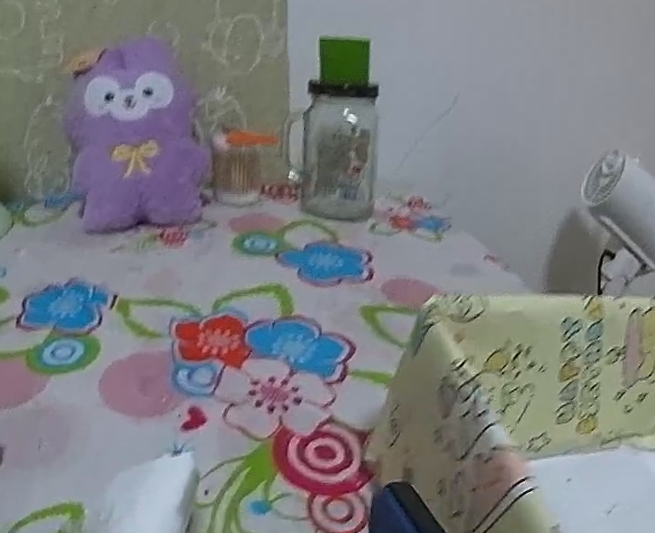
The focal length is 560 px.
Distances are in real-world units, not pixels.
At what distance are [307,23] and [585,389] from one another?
0.54 meters

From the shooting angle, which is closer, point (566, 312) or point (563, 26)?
point (566, 312)

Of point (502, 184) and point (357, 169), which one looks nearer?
point (357, 169)

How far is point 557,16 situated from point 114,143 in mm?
630

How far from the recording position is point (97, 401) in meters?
0.29

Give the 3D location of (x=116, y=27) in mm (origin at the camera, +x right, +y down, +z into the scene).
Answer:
(-222, -281, 572)

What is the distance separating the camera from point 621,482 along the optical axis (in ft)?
0.84

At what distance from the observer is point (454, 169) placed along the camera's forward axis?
2.492 ft

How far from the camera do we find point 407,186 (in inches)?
28.70

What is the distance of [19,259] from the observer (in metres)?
0.45

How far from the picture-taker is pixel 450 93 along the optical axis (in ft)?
2.35

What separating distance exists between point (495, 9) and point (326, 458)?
2.124 feet

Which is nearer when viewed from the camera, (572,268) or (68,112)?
(68,112)

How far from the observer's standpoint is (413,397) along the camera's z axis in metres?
0.21

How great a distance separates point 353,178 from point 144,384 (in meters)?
0.33

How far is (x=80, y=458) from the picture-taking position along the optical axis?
247 mm

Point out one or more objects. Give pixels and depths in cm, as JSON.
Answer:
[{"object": "yellow paper box", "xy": [631, 405], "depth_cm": 26.0}]

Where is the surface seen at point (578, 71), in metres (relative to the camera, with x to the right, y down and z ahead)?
(0.390, -0.291, 0.748)
